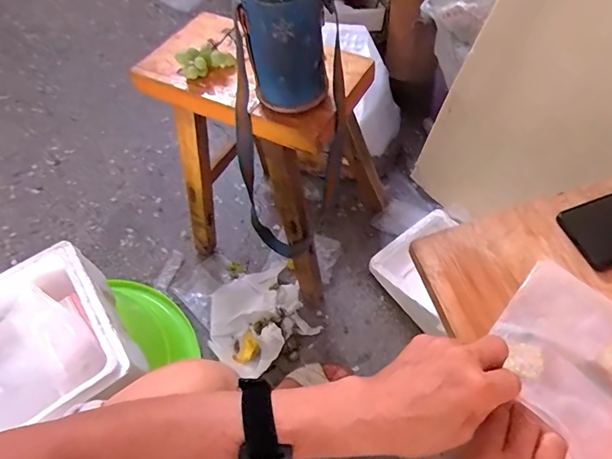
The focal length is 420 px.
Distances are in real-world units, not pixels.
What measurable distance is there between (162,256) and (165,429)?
0.749 metres

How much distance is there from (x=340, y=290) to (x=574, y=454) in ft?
1.937

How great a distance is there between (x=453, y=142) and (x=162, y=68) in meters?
0.579

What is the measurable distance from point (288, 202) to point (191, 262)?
0.367 meters

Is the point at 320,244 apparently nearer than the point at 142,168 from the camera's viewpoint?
Yes

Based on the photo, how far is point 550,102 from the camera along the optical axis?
0.718 metres

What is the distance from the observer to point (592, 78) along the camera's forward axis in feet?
2.150

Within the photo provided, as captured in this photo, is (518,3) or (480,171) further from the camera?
(480,171)

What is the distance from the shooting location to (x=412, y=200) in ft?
3.191

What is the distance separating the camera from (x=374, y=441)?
0.285 m

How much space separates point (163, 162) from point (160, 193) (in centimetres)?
10.4

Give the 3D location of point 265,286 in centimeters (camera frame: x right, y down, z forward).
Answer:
(-8.6, 12.1, 90.6)

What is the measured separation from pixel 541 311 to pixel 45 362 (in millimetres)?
657

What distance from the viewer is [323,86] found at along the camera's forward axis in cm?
55.9

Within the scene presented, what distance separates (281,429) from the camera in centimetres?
28.5

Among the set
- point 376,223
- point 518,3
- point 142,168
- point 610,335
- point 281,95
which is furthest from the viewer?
point 142,168

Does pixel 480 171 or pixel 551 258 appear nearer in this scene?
pixel 551 258

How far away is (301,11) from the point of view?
47.5 cm

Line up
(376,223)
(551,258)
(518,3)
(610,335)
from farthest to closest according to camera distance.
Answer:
1. (376,223)
2. (518,3)
3. (551,258)
4. (610,335)

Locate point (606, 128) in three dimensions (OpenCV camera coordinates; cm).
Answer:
(49.3, -16.5, 65.2)

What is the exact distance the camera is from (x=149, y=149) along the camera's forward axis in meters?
1.163

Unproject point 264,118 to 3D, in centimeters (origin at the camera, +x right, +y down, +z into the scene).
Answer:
(-5.7, -15.5, 59.1)

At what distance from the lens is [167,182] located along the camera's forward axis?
1.123 meters
